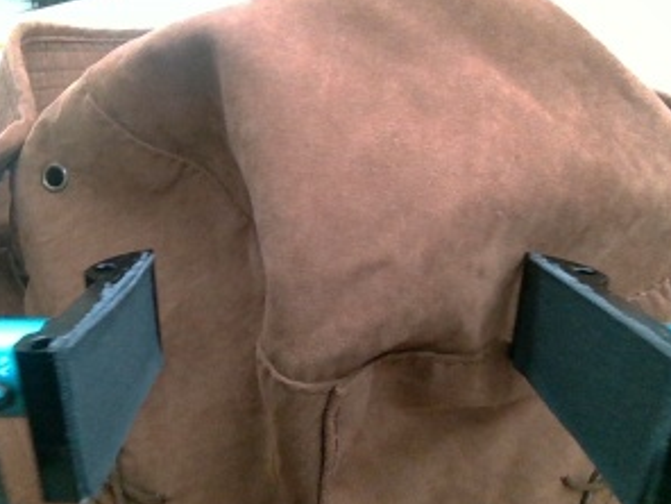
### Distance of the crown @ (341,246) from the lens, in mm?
94 mm

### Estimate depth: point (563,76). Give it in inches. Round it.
5 in

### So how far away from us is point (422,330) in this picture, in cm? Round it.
10 cm

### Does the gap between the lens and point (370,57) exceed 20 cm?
no

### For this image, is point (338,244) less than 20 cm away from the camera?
yes

